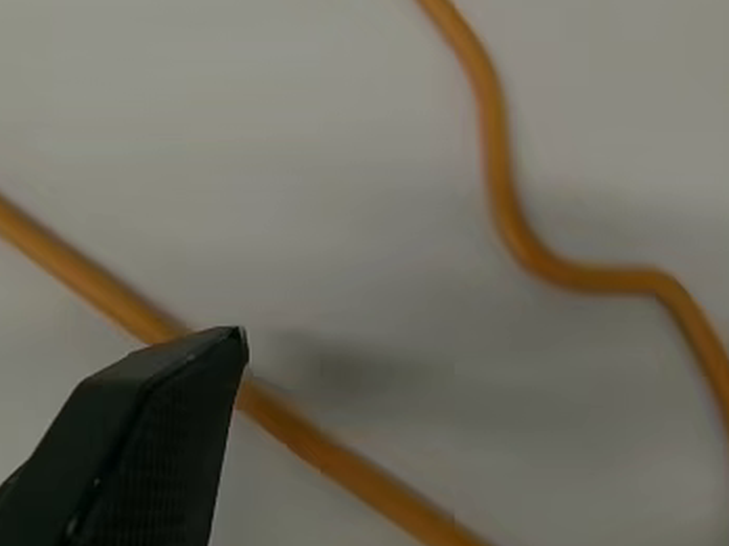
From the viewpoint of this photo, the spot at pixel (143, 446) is 73 mm away.
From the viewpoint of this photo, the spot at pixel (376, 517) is 108 mm away.
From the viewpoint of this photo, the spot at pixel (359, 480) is 110 mm away.
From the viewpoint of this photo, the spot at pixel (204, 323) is 116 mm away.
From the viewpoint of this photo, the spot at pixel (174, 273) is 118 mm away.
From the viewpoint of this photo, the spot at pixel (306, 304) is 116 mm away.
